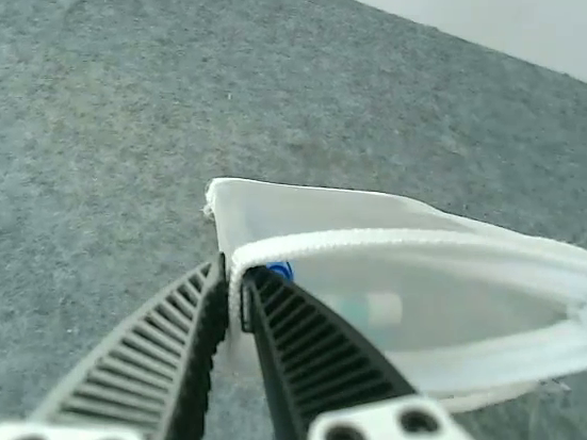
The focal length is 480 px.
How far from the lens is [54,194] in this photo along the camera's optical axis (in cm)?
30.6

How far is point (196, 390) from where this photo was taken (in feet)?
0.323

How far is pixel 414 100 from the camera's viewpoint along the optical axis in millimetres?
386

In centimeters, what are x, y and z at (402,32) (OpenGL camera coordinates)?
(9.4, 16.2, -41.7)

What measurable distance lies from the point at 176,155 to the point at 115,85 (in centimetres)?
7.5

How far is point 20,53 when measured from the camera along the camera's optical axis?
350mm

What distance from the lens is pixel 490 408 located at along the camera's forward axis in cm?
28.6

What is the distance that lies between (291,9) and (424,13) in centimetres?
11.8

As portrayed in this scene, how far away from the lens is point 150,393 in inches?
3.47

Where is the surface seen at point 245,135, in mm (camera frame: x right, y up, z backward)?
(-35, 61, -345)

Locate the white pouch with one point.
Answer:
[422, 223]

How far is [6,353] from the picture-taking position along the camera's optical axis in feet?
0.862

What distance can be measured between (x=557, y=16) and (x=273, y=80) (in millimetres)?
240

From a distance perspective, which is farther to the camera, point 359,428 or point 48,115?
point 48,115

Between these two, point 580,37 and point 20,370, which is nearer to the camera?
point 20,370

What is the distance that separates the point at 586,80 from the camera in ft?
1.423

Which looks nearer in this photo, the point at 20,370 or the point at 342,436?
the point at 342,436

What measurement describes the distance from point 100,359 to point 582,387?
12.26 inches
